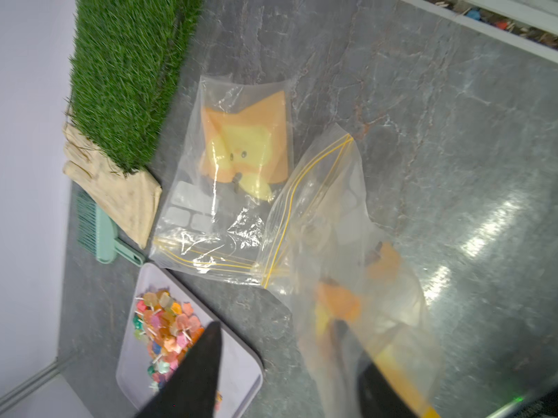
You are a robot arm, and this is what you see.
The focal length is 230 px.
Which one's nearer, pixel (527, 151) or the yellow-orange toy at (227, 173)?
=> Pixel (527, 151).
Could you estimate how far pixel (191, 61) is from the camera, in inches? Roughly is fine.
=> About 12in.
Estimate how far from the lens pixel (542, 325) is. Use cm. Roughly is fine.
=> About 21cm.
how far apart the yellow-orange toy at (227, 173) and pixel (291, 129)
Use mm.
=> About 96mm.
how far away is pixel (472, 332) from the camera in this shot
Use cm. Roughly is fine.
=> About 24cm.
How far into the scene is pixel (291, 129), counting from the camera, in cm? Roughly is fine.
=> About 26cm.
